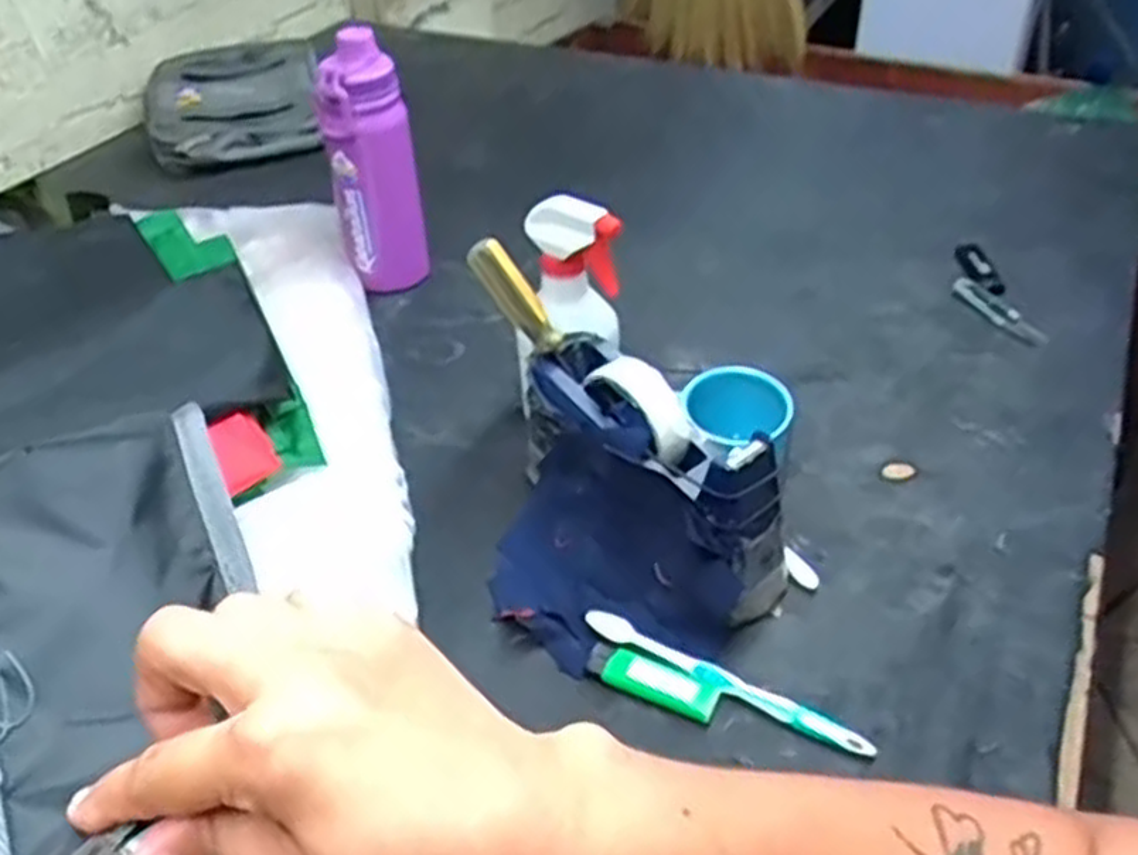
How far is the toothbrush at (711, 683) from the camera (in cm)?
57.9
